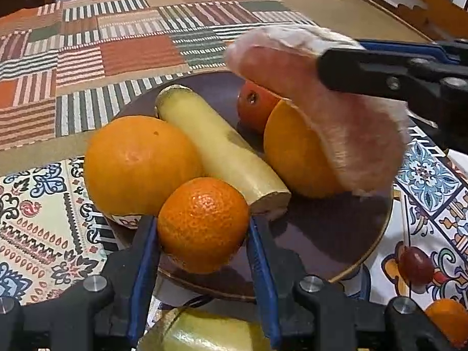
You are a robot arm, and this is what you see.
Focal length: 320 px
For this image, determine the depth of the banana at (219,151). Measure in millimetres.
approximately 176 millimetres
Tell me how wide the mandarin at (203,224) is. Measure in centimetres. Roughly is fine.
approximately 3 centimetres
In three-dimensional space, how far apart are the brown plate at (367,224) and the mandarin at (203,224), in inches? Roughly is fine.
approximately 5 inches
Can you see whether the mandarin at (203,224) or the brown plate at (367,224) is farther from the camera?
the brown plate
